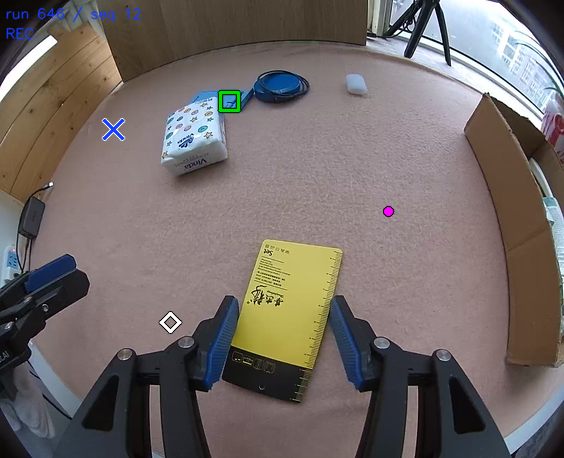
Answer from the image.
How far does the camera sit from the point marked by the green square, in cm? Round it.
19 centimetres

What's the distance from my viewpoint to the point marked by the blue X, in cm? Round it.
22 centimetres

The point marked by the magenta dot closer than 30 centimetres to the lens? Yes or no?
yes

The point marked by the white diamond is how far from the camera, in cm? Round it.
13 centimetres

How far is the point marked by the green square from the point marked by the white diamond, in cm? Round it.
22 centimetres

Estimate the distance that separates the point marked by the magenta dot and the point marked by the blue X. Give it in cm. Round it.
38 centimetres

